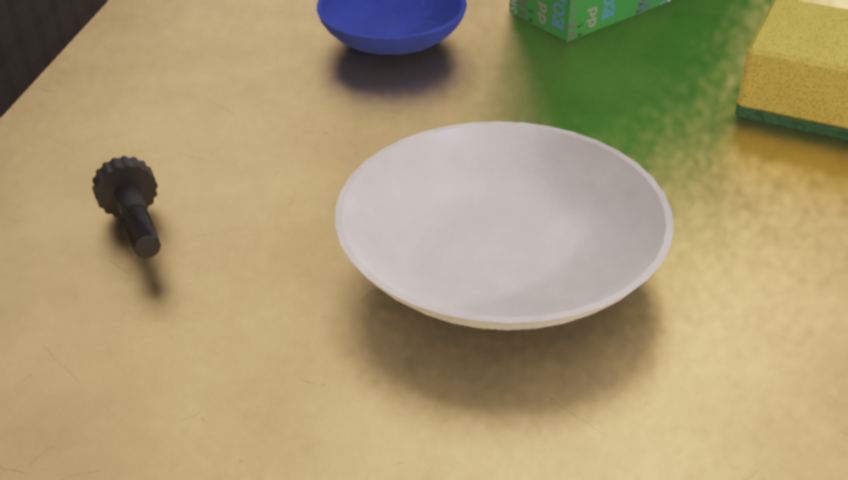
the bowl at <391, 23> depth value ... 63.2 cm
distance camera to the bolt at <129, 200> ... 45.8 cm
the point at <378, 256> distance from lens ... 43.5 cm
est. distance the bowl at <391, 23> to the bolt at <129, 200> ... 23.7 cm
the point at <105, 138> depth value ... 53.8 cm
